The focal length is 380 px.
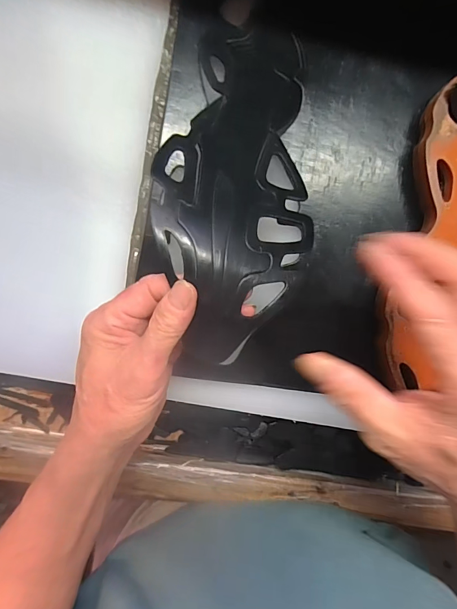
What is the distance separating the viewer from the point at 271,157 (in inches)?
10.87

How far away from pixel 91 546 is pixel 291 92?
1.208ft

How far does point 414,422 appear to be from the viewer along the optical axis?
201 mm

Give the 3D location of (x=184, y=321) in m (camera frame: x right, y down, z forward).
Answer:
(-0.026, 0.010, 0.230)

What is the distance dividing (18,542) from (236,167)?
0.922 feet

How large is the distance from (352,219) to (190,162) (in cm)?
14.4

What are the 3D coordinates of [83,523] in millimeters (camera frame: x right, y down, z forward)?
(-97, 146, 253)

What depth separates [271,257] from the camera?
25.1cm

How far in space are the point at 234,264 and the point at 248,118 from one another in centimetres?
11.4

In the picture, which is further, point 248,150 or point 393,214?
point 393,214

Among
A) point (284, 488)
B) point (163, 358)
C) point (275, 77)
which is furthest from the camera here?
point (284, 488)

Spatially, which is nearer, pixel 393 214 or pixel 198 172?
pixel 198 172

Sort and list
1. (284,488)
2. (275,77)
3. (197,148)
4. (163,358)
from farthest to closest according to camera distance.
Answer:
(284,488)
(275,77)
(197,148)
(163,358)

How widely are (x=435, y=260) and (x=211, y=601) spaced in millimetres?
240

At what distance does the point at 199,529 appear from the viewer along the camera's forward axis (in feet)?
1.03

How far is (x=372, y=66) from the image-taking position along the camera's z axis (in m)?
0.31

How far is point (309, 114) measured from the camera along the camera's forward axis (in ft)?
1.00

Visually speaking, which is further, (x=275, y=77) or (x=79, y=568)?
(x=275, y=77)

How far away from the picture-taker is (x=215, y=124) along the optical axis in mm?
263

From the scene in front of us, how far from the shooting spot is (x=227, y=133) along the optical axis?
26.2cm

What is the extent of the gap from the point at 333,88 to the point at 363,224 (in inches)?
4.39

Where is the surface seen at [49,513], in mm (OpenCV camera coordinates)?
(-113, 131, 238)

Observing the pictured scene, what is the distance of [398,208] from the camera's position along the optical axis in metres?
0.32
